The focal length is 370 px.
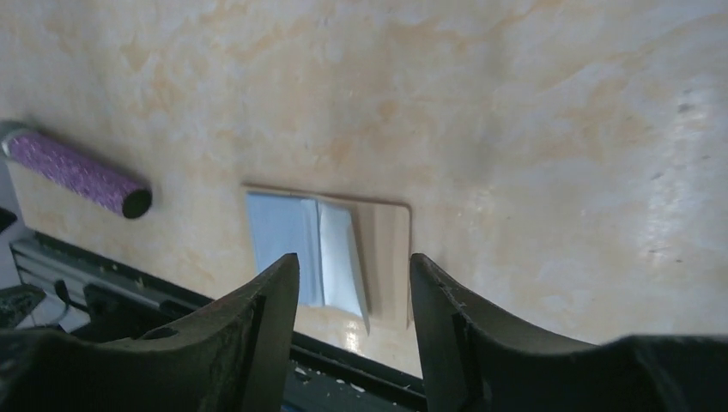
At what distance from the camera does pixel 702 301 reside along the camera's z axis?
0.20 metres

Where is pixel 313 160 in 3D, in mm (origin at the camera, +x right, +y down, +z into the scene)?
(-39, -37, 288)

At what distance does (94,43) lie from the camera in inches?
14.39

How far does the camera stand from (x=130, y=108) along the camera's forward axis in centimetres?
36.8

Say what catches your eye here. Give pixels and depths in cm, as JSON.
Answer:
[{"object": "purple microphone", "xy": [78, 172], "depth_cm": 38.3}]

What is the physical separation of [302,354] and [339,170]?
0.20 m

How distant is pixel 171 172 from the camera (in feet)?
1.21

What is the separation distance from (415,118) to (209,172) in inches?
8.06

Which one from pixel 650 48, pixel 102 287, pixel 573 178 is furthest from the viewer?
pixel 102 287

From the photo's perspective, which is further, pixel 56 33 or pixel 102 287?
pixel 102 287

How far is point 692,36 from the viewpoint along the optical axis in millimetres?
172

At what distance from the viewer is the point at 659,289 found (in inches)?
8.15

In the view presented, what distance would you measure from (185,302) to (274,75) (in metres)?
0.30

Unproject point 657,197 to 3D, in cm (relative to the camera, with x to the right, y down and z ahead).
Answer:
(15.6, -0.6, 19.6)

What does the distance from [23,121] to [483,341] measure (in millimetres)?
625

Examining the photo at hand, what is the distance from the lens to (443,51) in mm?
223

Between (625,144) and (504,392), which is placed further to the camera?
(625,144)

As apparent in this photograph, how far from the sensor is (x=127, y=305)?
0.47 meters
